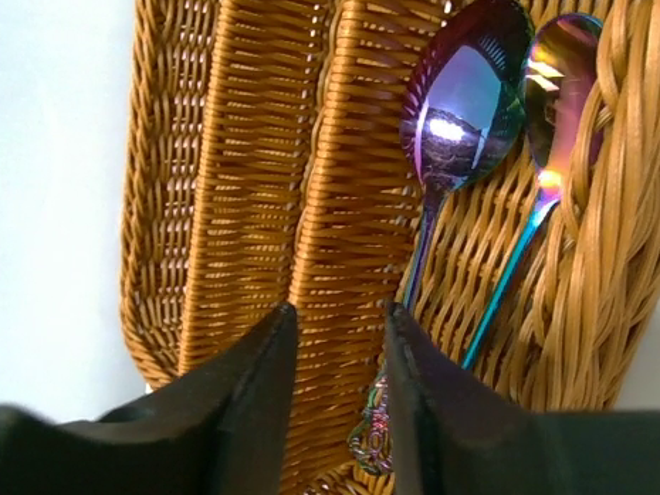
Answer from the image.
Q: Please report the distance between the lens and the surface at (26, 158). (Unit: centimetres)
A: ~44.4 centimeters
Q: Checking: how far is the surface at (588, 142) from my camera right now (centimetres)?
A: ~11.2 centimeters
Q: Is it the surface at (166, 0) or the surface at (466, 290) that's closer to the camera?
A: The surface at (466, 290)
Q: Okay, the surface at (327, 260) versus the surface at (95, 396): which one's closer to the camera?
A: The surface at (327, 260)
Q: Range to the surface at (110, 263) (centimetres)?
A: ~51.4 centimeters
